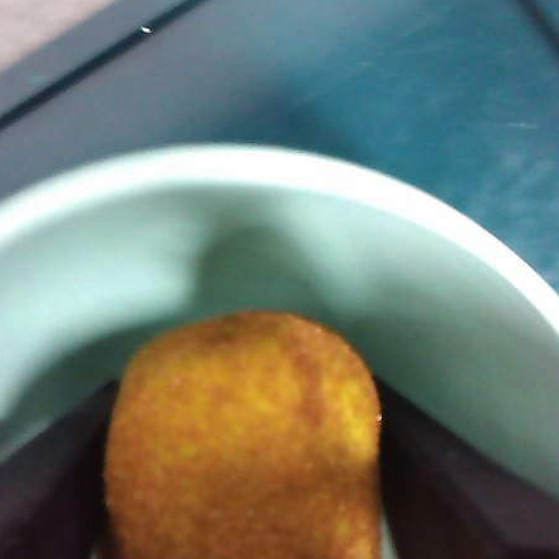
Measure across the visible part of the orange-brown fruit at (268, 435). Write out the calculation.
Actual size ≈ 4.6 cm
Edge pixels: (107, 435), (379, 435)
Size in pixels = 379 - 107 = 272 px
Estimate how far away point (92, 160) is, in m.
0.144
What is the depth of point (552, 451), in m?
0.099
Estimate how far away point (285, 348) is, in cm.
9.5
